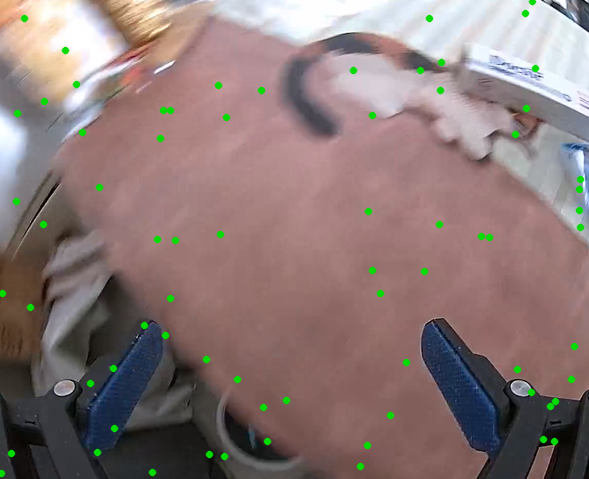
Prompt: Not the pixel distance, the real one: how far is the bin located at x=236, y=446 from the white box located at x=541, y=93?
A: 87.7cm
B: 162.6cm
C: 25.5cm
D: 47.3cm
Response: A: 87.7cm

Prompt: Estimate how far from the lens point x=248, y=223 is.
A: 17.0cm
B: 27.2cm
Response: B: 27.2cm

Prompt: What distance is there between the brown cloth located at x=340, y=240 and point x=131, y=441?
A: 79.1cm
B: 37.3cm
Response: A: 79.1cm

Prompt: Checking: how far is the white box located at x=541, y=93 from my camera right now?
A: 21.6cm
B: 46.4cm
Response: A: 21.6cm

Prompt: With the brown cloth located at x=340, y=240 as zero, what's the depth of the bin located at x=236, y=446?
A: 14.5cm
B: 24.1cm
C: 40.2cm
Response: C: 40.2cm

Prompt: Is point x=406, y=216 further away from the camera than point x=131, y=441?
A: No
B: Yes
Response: A: No

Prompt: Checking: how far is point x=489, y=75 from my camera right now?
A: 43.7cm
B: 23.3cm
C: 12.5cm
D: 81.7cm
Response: B: 23.3cm

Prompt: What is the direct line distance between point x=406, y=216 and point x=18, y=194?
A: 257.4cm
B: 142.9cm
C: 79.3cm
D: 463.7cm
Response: C: 79.3cm

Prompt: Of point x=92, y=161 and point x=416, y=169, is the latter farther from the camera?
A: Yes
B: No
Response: B: No

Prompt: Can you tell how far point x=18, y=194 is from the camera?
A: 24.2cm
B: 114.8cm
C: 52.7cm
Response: C: 52.7cm

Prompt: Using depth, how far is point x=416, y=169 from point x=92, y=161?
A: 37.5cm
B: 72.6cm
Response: A: 37.5cm

